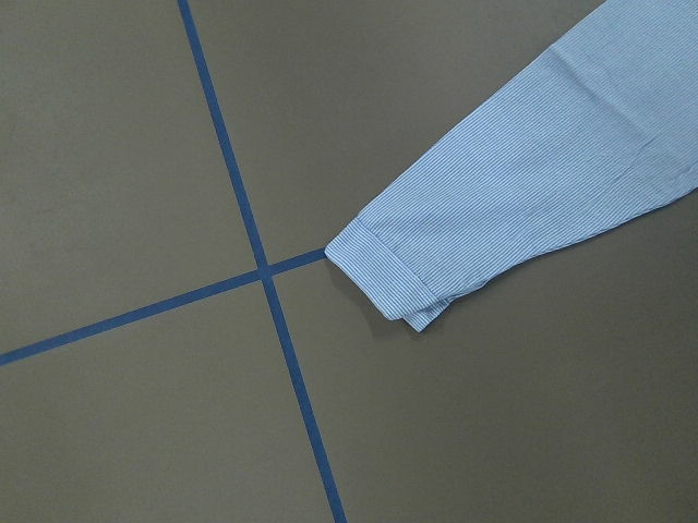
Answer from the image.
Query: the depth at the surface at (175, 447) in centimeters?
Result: Approximately 44.4 cm
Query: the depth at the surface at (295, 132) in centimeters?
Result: Approximately 47.6 cm
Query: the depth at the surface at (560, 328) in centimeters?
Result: Approximately 44.0 cm
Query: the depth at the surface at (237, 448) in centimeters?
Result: Approximately 44.1 cm
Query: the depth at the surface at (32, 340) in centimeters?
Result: Approximately 46.3 cm
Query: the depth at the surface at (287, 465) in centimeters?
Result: Approximately 43.7 cm
